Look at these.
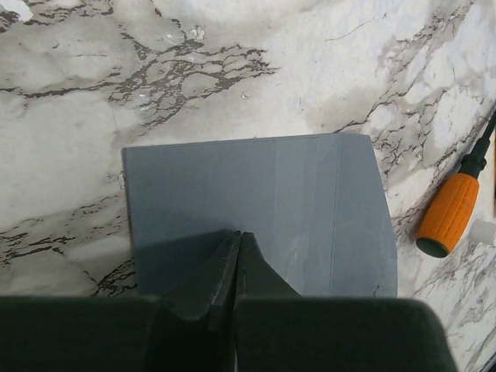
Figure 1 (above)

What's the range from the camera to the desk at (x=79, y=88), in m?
The depth is 0.108 metres.
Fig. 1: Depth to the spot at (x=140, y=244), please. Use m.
0.128 metres or so.
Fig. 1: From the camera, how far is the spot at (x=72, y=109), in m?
Its depth is about 0.108 metres.
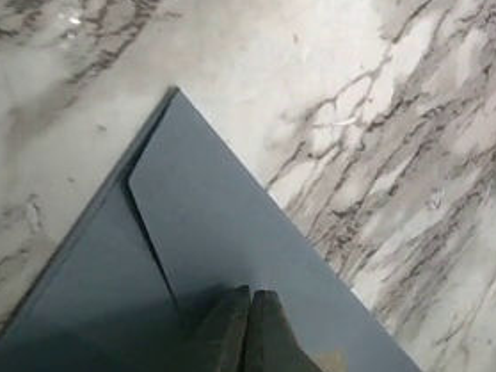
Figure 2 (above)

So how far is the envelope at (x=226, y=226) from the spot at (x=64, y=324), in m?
About 0.039 metres, straight-line.
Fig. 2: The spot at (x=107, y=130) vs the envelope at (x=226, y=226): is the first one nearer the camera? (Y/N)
Y
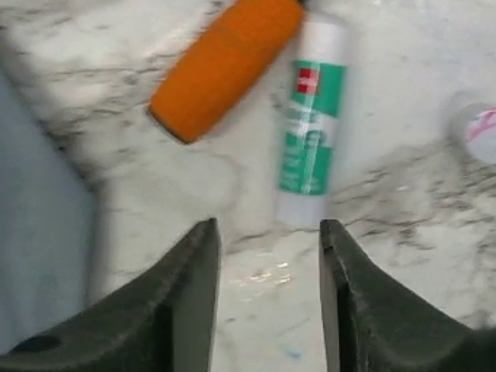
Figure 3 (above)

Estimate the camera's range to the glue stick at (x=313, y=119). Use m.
0.201 metres or so.
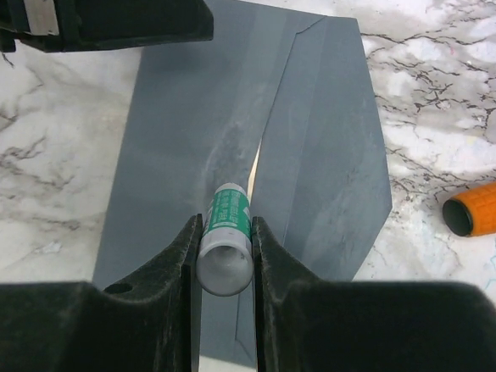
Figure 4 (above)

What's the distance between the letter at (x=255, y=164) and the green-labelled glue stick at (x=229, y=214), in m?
Somewhere around 0.075 metres.
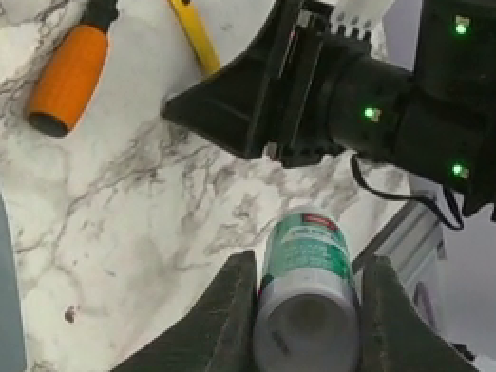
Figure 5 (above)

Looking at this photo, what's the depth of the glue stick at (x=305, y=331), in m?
About 0.125 metres from the camera.
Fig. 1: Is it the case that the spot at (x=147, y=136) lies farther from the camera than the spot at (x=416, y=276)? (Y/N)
N
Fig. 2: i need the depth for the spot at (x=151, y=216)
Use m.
I'd estimate 0.124 metres.
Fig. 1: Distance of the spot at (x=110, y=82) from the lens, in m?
Somewhere near 0.113 metres.
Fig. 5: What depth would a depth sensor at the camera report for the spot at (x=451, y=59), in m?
0.361 metres.
